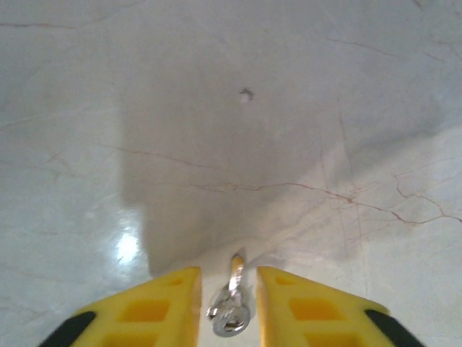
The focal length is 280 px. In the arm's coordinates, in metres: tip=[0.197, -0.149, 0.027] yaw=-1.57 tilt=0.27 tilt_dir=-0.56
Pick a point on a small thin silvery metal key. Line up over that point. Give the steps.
Small thin silvery metal key: at (231, 307)
Going straight down, the gripper lands at: (223, 260)
Gap right in the image ~ 0.002 m
Gap up in the image ~ -0.021 m
Image right, in the arm's axes = (cos(yaw), sin(yaw)) = (cos(-1.57), sin(-1.57)) = (0.001, -1.000)
Image up, in the arm's axes = (-sin(yaw), cos(yaw)) = (1.000, 0.001)
Move = gap right * image right + gap up * image up = 0.002 * (0.001, -1.000) + (-0.021) * (1.000, 0.001) = (-0.021, -0.002) m
Goal = tip + move = (0.197, -0.149) + (-0.021, -0.002) = (0.176, -0.151) m
Distance to move = sqrt((-0.021)**2 + (-0.002)**2) = 0.021 m
Already lined up (within 0.02 m)? 0.021 >= 0.02, so no
